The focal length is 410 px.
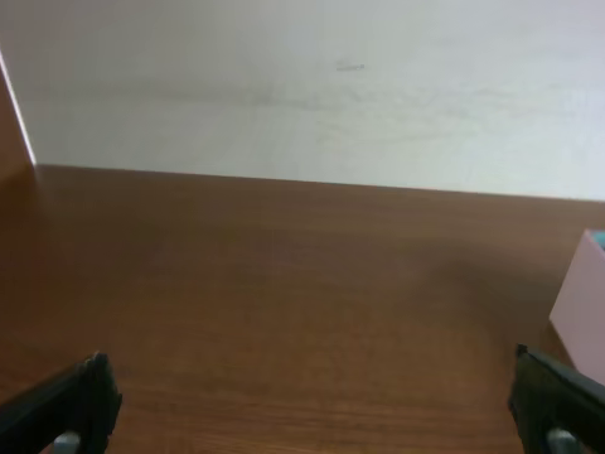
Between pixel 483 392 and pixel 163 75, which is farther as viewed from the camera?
pixel 163 75

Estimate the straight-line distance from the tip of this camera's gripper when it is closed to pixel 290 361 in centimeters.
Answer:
24.2

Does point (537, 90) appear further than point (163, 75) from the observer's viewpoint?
No

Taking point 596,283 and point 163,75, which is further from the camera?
point 163,75

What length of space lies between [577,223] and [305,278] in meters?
0.38

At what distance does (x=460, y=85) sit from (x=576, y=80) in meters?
0.14

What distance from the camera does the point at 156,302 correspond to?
39.1 cm

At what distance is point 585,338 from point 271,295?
26.6 cm

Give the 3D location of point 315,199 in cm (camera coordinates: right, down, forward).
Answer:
(1.9, -3.9, 58.6)

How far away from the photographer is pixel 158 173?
26.36 inches

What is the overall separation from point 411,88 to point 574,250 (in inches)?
11.33

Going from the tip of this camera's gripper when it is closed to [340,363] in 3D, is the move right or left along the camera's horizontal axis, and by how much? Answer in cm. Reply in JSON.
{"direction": "right", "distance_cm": 2.8}

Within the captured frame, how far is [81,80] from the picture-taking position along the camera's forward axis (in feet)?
2.02

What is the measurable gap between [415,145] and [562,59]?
0.21 metres

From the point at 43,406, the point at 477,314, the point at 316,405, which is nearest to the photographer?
the point at 43,406

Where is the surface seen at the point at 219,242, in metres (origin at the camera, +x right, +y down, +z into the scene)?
(-0.096, 0.018, 0.482)

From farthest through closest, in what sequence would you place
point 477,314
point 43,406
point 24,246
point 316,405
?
1. point 24,246
2. point 477,314
3. point 316,405
4. point 43,406

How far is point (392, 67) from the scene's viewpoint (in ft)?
1.77

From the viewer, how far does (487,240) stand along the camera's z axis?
48.8 centimetres

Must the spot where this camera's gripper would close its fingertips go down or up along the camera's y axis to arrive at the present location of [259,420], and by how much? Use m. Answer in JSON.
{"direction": "down", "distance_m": 0.099}

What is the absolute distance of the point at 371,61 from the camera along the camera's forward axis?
54.2cm

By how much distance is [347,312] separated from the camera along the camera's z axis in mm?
377

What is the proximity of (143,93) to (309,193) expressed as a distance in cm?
28.7

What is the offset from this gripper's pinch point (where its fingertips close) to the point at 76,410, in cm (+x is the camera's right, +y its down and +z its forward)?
(-4.7, 0.2, -1.4)

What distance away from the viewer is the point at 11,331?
35.7 centimetres

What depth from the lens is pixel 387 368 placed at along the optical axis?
31.9 centimetres

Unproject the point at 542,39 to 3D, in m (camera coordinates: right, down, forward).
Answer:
(0.299, -0.233, 0.495)
